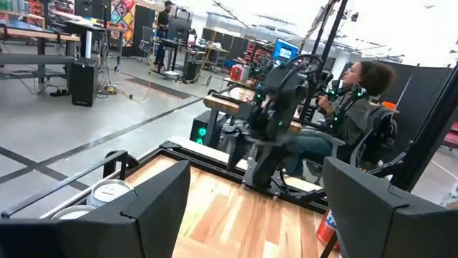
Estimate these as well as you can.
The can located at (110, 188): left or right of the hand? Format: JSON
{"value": "left"}
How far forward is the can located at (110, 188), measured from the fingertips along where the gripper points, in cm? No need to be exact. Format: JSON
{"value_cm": 20}
